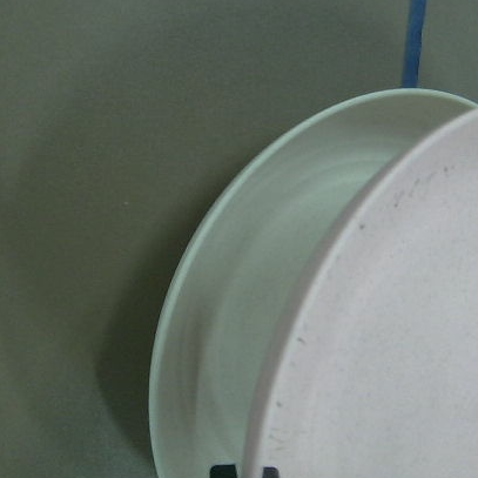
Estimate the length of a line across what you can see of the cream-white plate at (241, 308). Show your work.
Real span ≈ 16.3 cm
Edges: (153, 454), (385, 90)
Span in pixels = √((385 - 153)² + (454 - 90)²) = 432 px
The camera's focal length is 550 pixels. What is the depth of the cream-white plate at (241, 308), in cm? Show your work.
Distance from the camera = focal length · real span / span in pixels = 550 · 16.3 / 432 = 20.8 cm
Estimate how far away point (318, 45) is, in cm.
22.8
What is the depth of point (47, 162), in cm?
19.0
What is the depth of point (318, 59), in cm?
22.9
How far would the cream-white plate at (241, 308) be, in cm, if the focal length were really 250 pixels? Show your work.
Distance from the camera = focal length · real span / span in pixels = 250 · 16.3 / 432 = 9.4 cm
